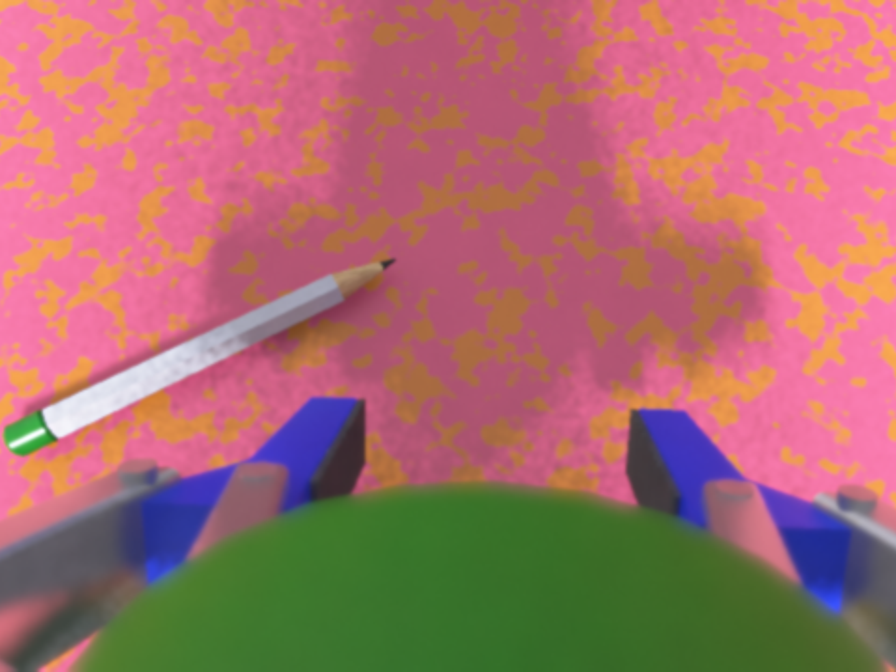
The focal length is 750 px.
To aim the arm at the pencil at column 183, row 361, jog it 6.6 centimeters to the left and 0.6 centimeters up.
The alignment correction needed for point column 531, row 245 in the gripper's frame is 0.7 centimeters to the right and 2.7 centimeters up.
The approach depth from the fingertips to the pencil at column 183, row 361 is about 2.5 centimeters.
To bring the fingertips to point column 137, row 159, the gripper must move 9.0 centimeters to the left, 4.7 centimeters up and 6.5 centimeters forward.
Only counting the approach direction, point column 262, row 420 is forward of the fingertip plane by 2.4 centimeters.
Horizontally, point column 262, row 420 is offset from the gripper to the left.
